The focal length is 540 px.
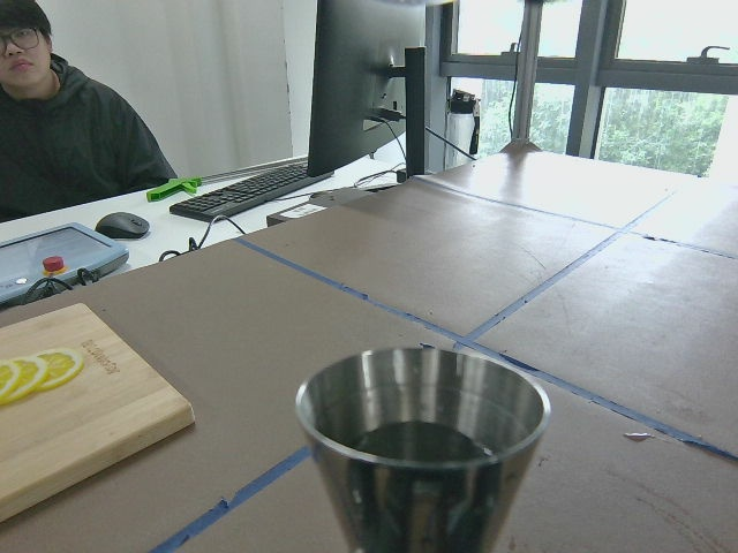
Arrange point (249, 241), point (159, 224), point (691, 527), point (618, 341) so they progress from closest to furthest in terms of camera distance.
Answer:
point (691, 527), point (618, 341), point (249, 241), point (159, 224)

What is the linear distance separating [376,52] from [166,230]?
0.543 metres

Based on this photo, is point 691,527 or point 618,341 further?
point 618,341

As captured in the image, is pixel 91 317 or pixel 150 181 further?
pixel 150 181

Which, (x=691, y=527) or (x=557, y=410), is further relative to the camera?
(x=557, y=410)

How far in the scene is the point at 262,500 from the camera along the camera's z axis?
347 millimetres

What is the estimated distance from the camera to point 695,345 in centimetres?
50.6

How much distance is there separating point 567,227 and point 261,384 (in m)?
0.539

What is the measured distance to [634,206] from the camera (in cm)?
88.1

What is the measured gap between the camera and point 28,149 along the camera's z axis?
1409 mm

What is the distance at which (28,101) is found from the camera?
1376 mm

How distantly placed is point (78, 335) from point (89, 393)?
100 mm

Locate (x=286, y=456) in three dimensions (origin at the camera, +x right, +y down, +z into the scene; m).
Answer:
(-0.059, 0.126, 0.381)

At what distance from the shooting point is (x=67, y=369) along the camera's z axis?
444mm

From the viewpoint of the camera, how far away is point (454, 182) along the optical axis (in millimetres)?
1015

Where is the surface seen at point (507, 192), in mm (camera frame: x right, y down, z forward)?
(246, -154, 953)

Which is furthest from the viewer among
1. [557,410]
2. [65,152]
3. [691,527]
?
[65,152]

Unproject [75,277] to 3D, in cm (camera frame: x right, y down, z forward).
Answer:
(-46.5, -0.4, 84.7)

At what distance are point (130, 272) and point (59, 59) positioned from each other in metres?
1.119

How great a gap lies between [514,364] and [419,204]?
46.6 cm

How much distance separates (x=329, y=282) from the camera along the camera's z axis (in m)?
0.636

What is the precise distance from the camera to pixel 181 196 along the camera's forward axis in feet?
4.236

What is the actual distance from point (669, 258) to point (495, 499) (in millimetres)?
606
